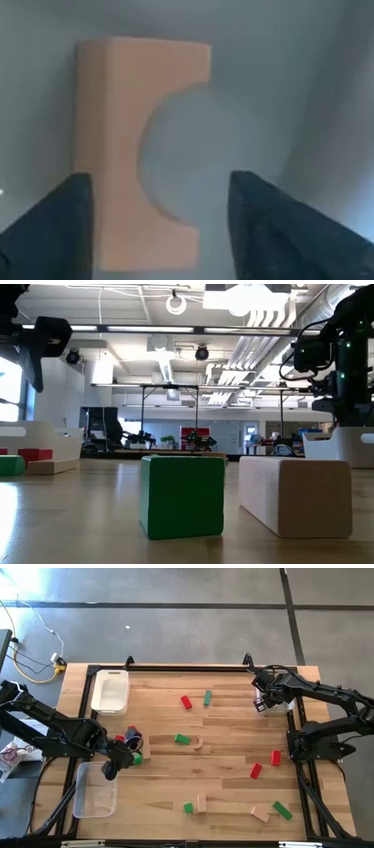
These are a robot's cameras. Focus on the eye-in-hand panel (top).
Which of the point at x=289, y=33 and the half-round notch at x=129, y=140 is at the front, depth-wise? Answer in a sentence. That's the half-round notch at x=129, y=140.
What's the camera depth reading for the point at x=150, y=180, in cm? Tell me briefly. 18.9 centimetres or so.
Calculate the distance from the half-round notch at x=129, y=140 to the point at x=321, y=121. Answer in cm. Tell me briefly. Around 7.8 centimetres, point to point.
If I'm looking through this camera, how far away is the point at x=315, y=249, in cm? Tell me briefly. 7.7 centimetres from the camera.
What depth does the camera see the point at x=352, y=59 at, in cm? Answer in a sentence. It's roughly 19.9 centimetres from the lens.
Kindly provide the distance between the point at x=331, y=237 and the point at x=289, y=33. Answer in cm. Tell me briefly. 12.8 centimetres or so.
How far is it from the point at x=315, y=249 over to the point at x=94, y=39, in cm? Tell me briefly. Looks like 10.2 centimetres.
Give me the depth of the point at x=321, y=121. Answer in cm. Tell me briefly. Maybe 20.1 centimetres.
